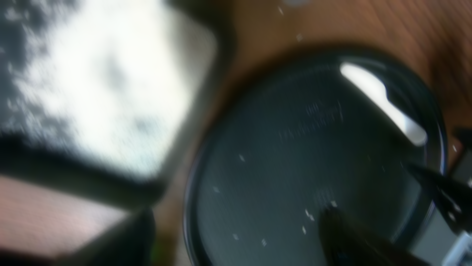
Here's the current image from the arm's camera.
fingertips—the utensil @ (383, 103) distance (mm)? around 279 mm
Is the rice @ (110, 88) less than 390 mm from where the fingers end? yes
